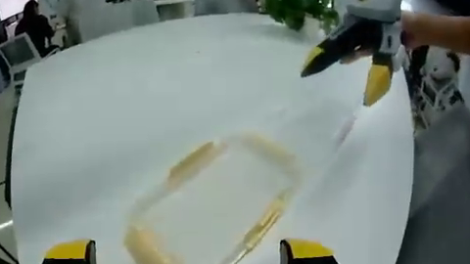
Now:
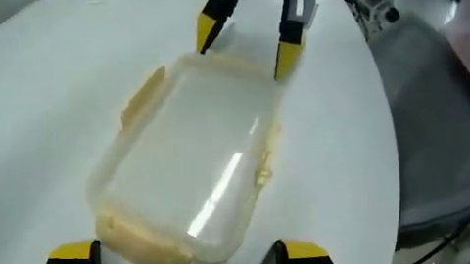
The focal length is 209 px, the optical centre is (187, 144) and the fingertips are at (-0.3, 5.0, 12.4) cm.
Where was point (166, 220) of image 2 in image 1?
[175, 247]
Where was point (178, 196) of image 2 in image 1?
[191, 234]
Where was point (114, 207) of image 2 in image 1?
[144, 228]
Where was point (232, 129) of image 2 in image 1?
[249, 202]
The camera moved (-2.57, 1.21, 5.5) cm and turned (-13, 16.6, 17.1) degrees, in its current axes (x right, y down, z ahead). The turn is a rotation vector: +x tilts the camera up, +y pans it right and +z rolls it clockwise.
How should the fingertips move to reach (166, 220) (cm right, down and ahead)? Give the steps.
In image 1: (175, 247)
Lens distortion: too large to triangulate
Depth ≈ 12.7 cm
Right of the camera ≈ -1.4 cm
Down from the camera ≈ 4.9 cm
Offset = (right, down, depth) - fingertips = (-1.4, 4.9, 12.7) - (-0.3, 5.0, 12.4) = (-1.1, -0.1, 0.3) cm
Between the fingers? yes
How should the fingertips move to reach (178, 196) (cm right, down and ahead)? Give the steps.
In image 1: (191, 234)
Lens distortion: too large to triangulate
Depth ≈ 13.6 cm
Right of the camera = (x - centre x) * depth / focal length = (178 - 187) * 13.6 / 209 = -0.6 cm
Down from the camera = (y - centre y) * depth / focal length = (196 - 144) * 13.6 / 209 = 3.4 cm
Offset = (right, down, depth) - fingertips = (-0.6, 3.4, 13.6) - (-0.3, 5.0, 12.4) = (-0.3, -1.6, 1.2) cm
Between the fingers? maybe
